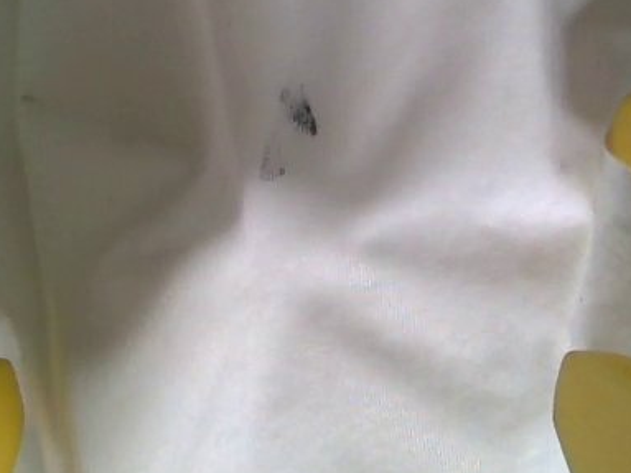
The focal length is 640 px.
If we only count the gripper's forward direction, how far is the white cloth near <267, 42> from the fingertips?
0.047 m.

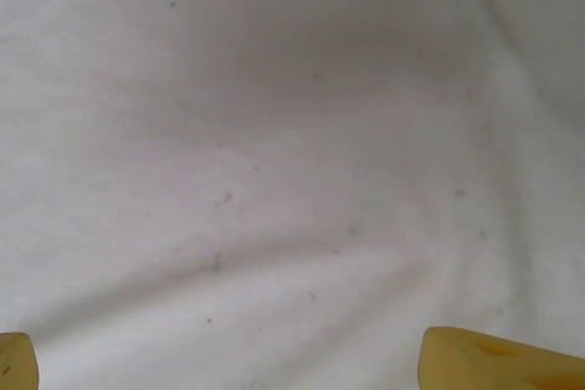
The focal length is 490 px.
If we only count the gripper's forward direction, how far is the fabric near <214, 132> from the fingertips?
0.104 m.

